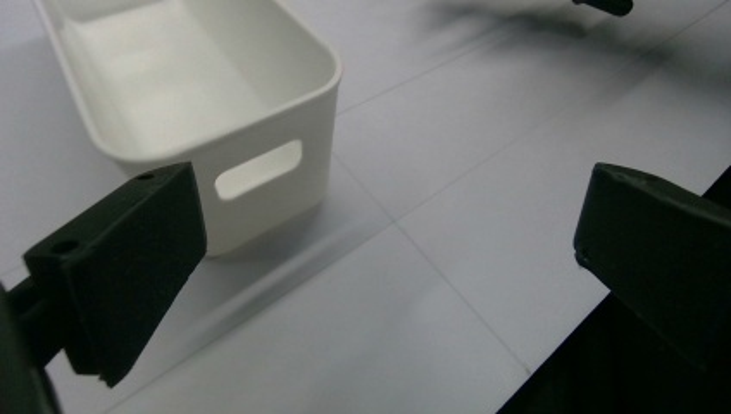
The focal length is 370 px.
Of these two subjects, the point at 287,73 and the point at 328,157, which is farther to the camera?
the point at 287,73

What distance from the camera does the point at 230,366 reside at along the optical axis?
0.176 m

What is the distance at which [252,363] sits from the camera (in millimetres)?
177

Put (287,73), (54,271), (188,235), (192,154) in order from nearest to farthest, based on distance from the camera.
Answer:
(54,271)
(188,235)
(192,154)
(287,73)

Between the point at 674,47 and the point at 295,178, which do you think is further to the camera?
the point at 674,47

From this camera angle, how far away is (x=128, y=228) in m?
0.064

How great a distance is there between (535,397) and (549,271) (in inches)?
2.78

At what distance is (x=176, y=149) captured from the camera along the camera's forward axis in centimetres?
12.5

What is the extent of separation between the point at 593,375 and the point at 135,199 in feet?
0.714

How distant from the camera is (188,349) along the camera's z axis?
17.8 cm

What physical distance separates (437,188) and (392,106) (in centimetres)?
7.9

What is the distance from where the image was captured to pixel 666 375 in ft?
0.669

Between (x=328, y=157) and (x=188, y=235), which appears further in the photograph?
(x=328, y=157)

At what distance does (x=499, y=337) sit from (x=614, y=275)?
0.422 feet

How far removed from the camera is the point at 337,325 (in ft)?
0.624

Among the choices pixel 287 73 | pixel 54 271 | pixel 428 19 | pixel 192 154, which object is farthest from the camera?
pixel 428 19

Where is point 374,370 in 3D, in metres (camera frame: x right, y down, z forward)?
(0.005, 0.079, 0.180)

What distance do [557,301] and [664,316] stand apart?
0.502ft

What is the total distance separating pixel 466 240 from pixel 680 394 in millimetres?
136

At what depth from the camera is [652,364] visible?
20.7 cm

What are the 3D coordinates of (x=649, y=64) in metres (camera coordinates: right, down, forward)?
(0.259, -0.129, 0.336)

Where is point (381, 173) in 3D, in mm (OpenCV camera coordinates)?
(12, -22, 245)

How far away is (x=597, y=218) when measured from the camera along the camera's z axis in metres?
0.082
